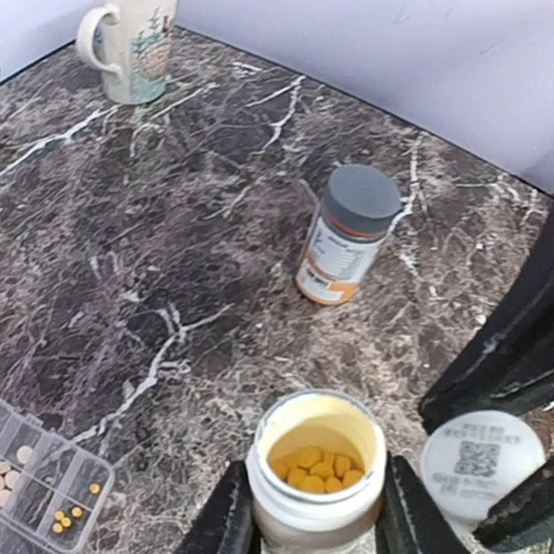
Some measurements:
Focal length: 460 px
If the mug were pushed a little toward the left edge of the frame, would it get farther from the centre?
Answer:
Yes
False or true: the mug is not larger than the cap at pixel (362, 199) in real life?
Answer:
False
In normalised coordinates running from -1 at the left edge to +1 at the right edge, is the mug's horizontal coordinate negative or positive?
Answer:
Negative
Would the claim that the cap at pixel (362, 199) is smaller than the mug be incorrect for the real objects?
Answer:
No
